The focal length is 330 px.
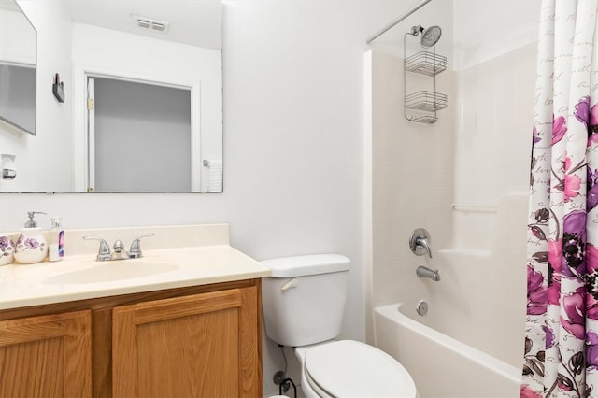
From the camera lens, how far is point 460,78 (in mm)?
2129

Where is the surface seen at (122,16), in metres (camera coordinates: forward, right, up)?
(1.28, -0.69, 0.71)

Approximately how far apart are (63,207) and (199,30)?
89 centimetres

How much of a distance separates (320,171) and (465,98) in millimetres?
1151

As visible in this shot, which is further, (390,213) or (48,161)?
(390,213)

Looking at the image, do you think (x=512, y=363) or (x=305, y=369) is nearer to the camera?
(x=305, y=369)

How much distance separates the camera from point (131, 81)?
130 centimetres

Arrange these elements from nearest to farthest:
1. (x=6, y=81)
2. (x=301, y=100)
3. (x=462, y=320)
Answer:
1. (x=6, y=81)
2. (x=301, y=100)
3. (x=462, y=320)

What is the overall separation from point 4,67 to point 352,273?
1.67 meters

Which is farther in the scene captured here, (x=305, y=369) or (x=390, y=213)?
(x=390, y=213)

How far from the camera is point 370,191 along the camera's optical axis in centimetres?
178

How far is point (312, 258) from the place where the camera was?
1539 millimetres

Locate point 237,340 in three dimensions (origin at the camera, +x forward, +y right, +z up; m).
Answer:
(0.97, -0.18, -0.42)

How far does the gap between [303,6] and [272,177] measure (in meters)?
0.87

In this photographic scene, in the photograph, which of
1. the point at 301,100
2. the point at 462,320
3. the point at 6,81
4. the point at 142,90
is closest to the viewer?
the point at 6,81

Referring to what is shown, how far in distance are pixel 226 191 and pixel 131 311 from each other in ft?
2.31

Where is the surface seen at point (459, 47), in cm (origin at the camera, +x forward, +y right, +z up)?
(216, 105, 100)

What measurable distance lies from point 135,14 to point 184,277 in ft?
3.51

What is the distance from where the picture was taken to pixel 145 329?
861mm

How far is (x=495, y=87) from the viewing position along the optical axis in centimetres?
193

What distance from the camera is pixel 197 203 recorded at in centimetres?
140

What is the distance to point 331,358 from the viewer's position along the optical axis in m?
1.24

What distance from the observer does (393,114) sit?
72.9 inches
